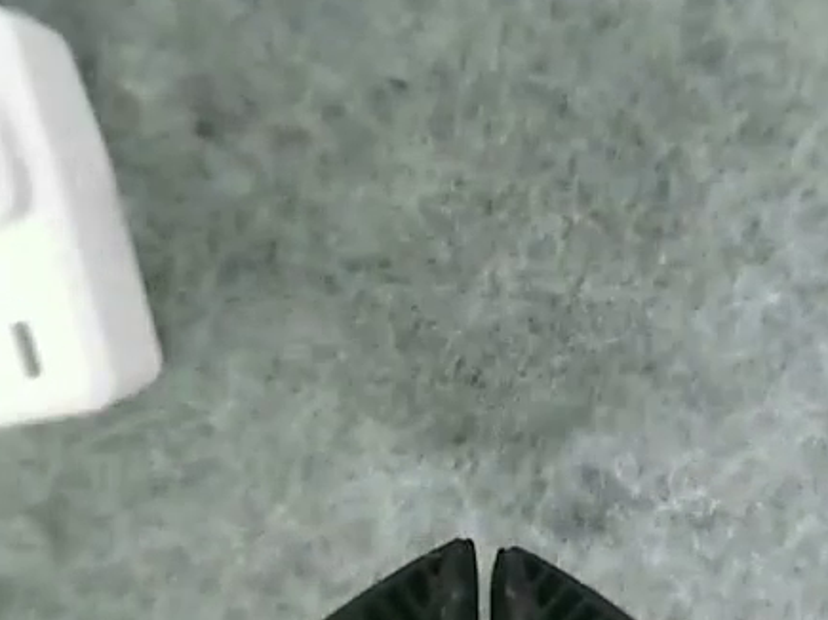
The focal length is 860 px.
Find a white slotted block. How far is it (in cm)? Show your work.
Position in the image: (12, 259)
Opposite edges: (43, 25), (43, 419)
Apparent size = 419 − 25 = 394 px
True size ≈ 5.6 cm
Depth = focal length × true size / apparent size = 860 × 5.6 / 394 = 12.2 cm
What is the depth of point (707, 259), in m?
0.149
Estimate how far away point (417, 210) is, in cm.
14.1
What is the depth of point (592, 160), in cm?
14.2
